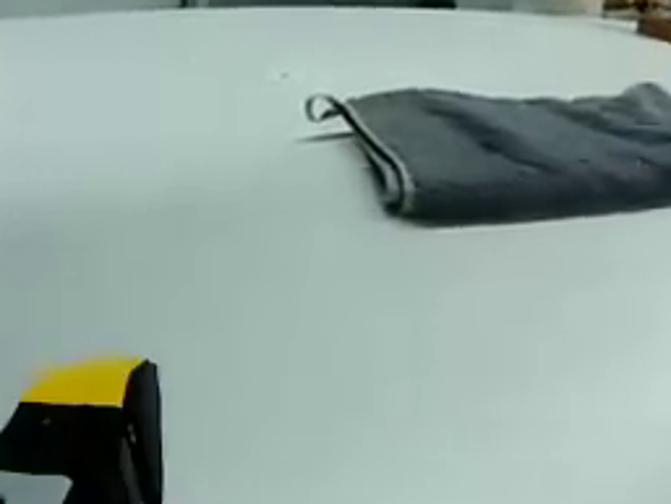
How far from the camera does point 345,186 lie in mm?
373

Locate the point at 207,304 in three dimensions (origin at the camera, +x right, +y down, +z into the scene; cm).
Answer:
(-6.1, 2.6, 25.7)

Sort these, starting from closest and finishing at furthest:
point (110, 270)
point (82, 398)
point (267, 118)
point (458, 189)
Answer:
point (82, 398) < point (110, 270) < point (458, 189) < point (267, 118)

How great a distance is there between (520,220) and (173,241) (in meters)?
0.210

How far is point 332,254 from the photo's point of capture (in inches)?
11.79

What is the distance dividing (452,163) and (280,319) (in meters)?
0.164

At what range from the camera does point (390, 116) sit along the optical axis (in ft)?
1.374

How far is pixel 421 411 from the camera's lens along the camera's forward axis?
205mm

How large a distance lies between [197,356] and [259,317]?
0.125ft

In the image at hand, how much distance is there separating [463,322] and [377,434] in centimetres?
7.9

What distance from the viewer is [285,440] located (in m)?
0.193

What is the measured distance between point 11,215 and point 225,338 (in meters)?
0.180

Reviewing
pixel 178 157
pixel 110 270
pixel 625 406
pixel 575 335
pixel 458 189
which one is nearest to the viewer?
pixel 625 406

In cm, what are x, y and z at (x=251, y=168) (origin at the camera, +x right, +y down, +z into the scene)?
(-6.0, -5.7, 39.1)

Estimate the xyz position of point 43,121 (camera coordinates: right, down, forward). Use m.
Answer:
(-0.273, -0.099, 0.447)

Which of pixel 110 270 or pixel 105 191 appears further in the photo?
pixel 105 191

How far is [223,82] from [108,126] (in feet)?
0.567

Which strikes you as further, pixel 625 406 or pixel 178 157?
pixel 178 157

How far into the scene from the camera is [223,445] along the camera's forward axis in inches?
7.44

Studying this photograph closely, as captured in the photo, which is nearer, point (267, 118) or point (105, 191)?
point (105, 191)

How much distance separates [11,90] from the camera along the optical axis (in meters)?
0.527

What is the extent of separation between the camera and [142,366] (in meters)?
0.116

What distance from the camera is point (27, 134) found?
42.0 cm
